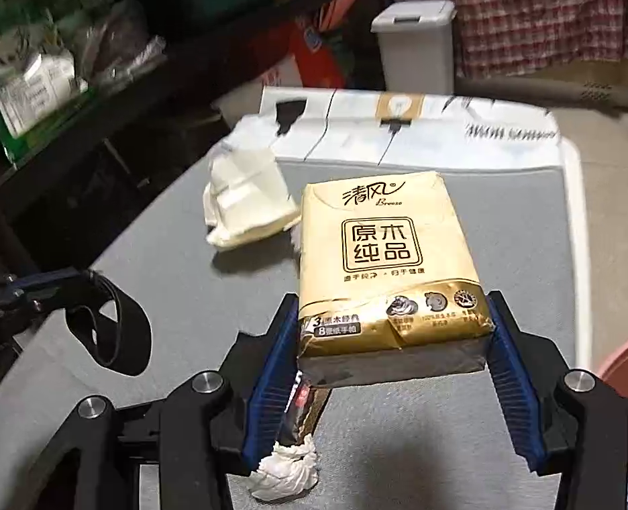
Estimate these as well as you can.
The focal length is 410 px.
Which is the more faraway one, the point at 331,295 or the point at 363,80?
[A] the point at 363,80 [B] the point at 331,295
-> [A]
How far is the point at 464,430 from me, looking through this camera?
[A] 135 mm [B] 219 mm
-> [B]
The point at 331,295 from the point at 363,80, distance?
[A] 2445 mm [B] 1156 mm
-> [B]
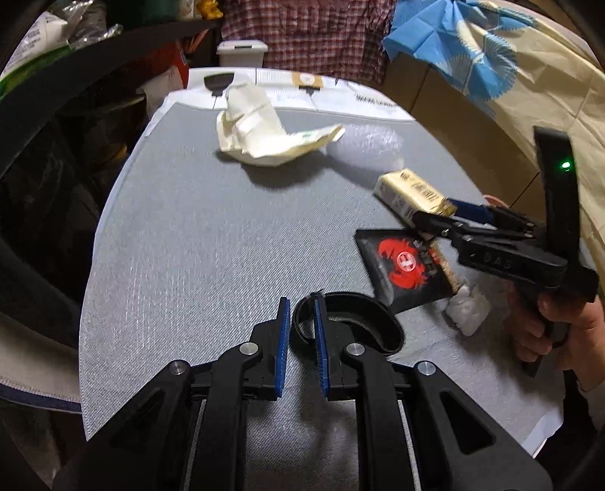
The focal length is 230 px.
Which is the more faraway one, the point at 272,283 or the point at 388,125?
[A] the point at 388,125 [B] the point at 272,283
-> [A]
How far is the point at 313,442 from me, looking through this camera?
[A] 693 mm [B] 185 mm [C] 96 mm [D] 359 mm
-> [C]
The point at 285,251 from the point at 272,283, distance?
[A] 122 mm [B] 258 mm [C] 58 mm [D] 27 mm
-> [D]
